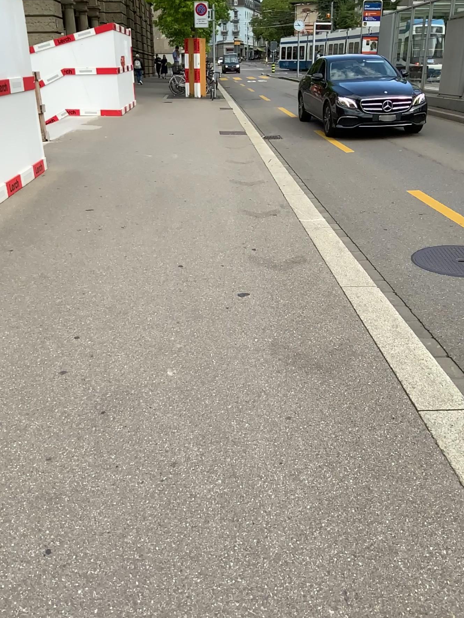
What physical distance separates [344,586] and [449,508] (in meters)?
0.51

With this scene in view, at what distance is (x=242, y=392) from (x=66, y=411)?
0.75 meters

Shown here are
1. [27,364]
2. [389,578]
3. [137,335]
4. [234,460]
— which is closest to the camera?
[389,578]

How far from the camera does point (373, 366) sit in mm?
2721

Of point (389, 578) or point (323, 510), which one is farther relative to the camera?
point (323, 510)

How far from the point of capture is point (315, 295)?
3501 millimetres

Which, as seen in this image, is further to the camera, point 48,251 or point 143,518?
point 48,251

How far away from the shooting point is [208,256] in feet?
13.5

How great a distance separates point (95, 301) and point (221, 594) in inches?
83.7

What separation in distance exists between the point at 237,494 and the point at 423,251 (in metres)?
3.21

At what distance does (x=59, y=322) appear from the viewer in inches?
121

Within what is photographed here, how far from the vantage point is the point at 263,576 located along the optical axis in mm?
1616

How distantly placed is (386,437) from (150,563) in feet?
3.45

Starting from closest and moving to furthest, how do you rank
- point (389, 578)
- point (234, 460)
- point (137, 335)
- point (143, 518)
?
point (389, 578), point (143, 518), point (234, 460), point (137, 335)

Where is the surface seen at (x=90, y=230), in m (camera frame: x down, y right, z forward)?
(-0.65, -1.17, 4.62)

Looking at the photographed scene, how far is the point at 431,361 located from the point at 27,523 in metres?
1.99

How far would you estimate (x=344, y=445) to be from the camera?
2.17 m

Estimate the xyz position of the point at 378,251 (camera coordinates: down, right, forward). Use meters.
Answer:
(-0.46, 1.18, 4.47)

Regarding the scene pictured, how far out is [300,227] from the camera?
483 centimetres

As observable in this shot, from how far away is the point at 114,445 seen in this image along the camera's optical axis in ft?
7.02

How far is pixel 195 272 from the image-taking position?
3.83 meters

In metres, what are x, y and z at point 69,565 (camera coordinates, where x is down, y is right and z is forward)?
(0.74, -0.47, 1.63)

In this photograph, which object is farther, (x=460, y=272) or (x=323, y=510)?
(x=460, y=272)
